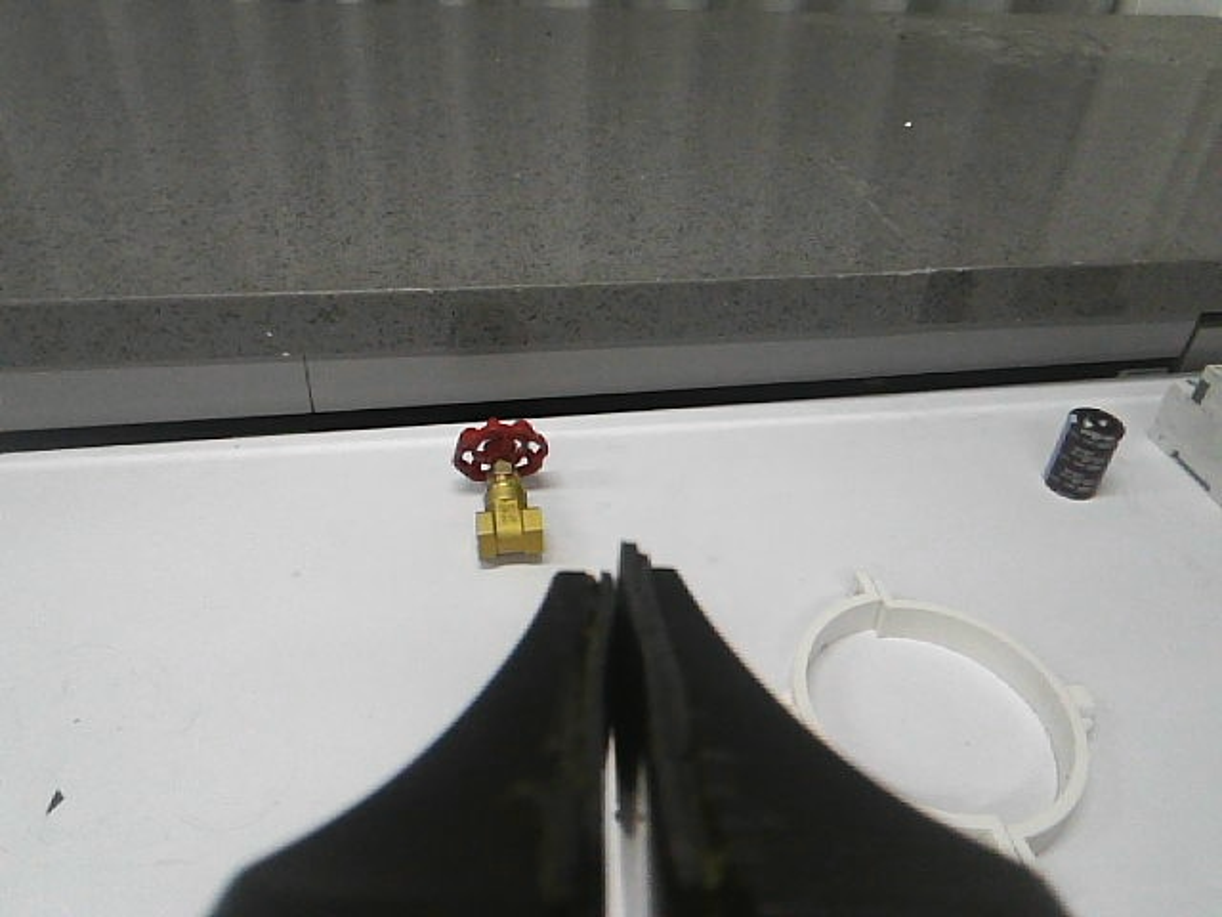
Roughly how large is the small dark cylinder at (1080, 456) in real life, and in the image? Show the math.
True size ≈ 5.2 cm
Edge pixels: (1062, 495), (1102, 411)
Size in pixels = √((1102 − 1062)² + (495 − 411)²) = 93 px
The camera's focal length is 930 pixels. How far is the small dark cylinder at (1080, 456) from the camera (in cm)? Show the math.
Depth = focal length × true size / size in pixels = 930 × 5.2 / 93 = 52.0 cm
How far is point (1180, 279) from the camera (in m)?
0.582
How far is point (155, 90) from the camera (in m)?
0.742
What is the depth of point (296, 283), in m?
0.509
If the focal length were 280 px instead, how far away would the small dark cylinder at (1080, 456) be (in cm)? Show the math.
Depth = focal length × true size / size in pixels = 280 × 5.2 / 93 = 15.7 cm
